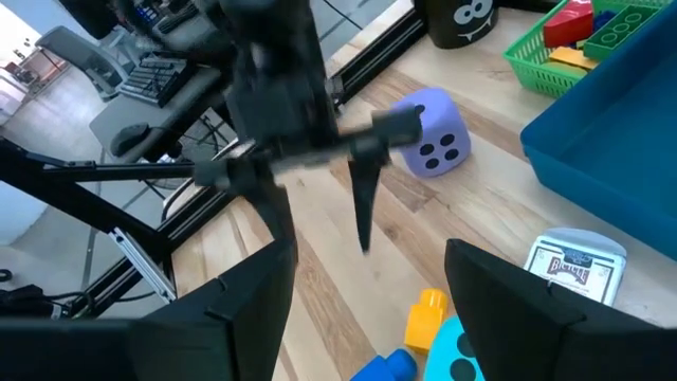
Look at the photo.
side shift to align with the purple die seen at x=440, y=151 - Right by 0.110 m.
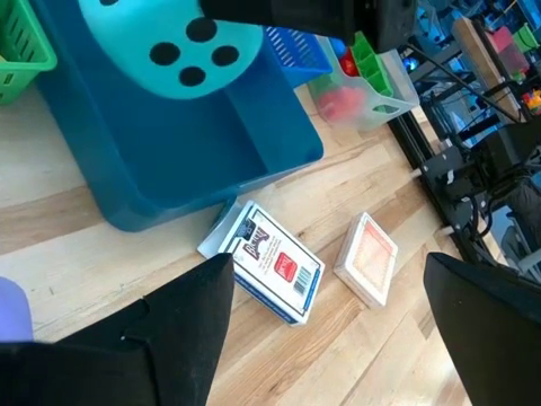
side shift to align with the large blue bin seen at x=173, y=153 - Left by 0.119 m.
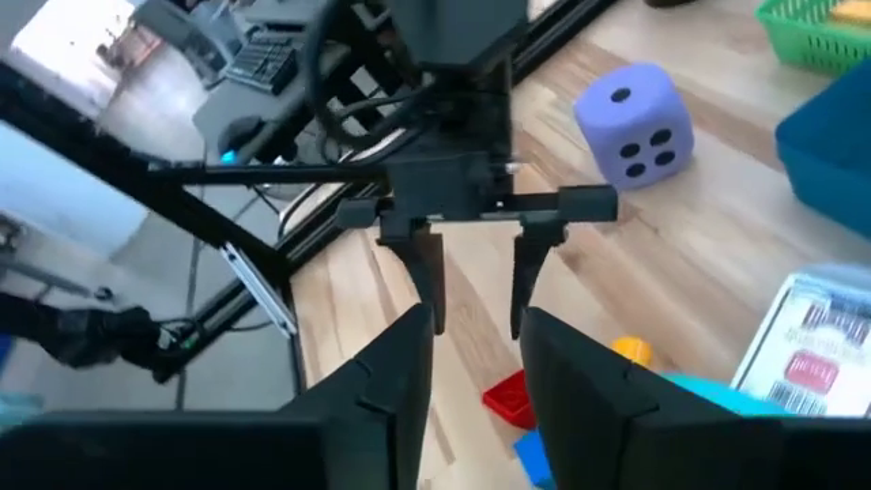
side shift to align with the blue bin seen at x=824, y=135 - Right by 0.269 m.
